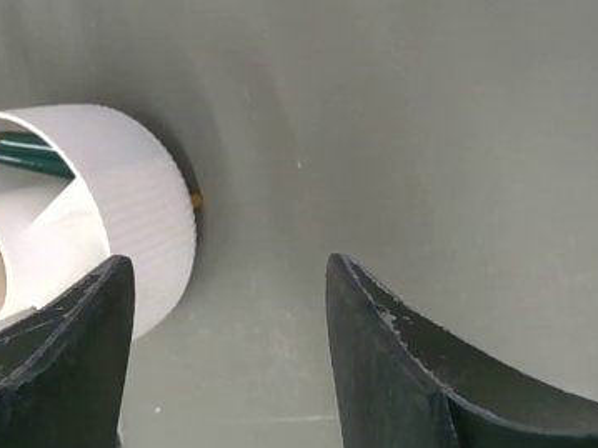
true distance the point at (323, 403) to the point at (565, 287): 150 mm.
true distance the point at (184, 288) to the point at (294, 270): 67 mm.
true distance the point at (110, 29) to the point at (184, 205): 123 mm.
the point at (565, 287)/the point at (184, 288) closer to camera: The point at (565, 287).
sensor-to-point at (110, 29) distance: 387 mm.
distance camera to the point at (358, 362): 112 mm.
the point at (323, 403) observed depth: 385 mm.
